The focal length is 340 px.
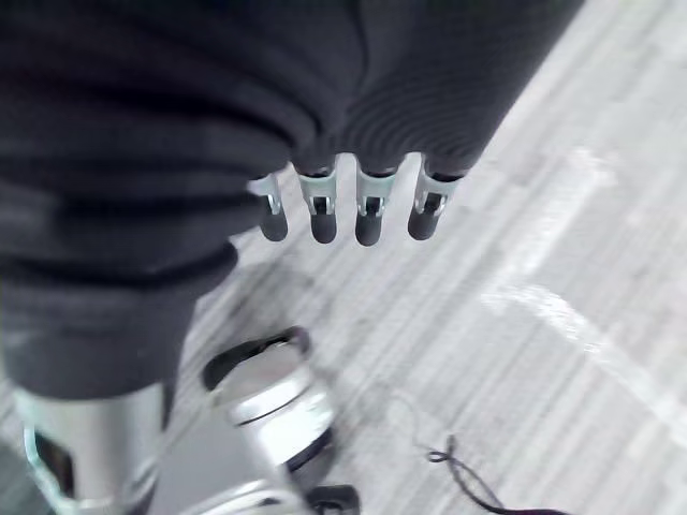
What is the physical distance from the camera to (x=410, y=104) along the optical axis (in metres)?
0.08

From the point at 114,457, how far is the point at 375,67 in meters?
0.10

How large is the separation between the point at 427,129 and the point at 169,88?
70mm

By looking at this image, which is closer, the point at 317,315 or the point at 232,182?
the point at 232,182

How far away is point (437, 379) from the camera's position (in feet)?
2.04

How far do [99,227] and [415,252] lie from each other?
632mm

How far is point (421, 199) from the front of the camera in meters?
0.17

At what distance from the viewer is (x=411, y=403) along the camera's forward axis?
2.014 ft

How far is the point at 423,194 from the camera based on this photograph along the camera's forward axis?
6.45 inches

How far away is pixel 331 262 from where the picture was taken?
2.082ft

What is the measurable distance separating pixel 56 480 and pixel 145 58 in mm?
97

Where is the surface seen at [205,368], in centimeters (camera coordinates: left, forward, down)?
(20.9, 57.4, 15.8)

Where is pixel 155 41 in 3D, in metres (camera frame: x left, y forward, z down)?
(0.021, 0.040, -0.028)

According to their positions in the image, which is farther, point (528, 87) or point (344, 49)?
point (528, 87)

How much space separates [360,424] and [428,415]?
12.6 cm

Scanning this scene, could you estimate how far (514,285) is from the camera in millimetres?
648

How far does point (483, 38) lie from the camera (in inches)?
2.54

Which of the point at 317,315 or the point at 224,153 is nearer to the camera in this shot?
the point at 224,153

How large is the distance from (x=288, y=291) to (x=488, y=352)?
15.40 inches

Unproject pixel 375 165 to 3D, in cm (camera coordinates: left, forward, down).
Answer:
(-1.6, 11.3, -3.7)

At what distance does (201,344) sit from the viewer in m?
0.60
